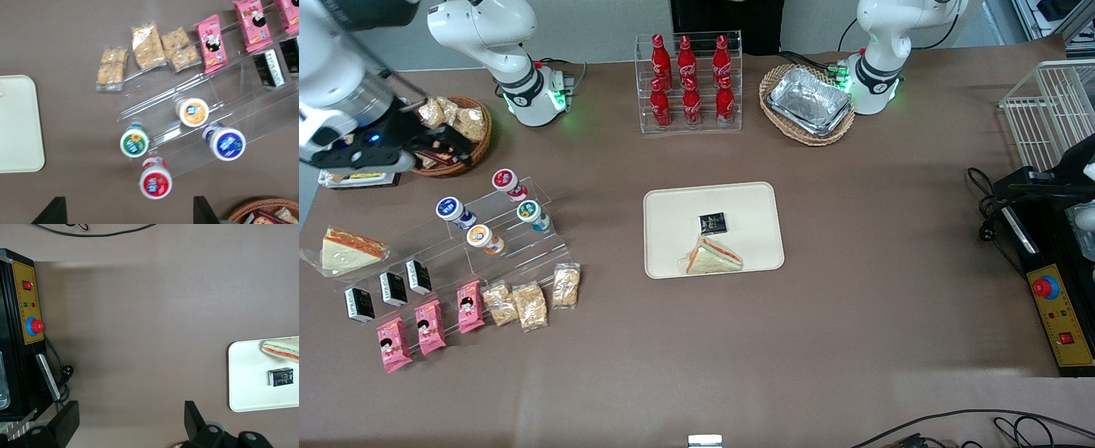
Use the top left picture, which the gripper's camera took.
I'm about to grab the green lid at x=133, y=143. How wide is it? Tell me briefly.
The green lid at x=133, y=143 is approximately 6.0 cm in width.

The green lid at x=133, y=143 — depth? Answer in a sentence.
The image puts the green lid at x=133, y=143 at a depth of 42.5 cm.

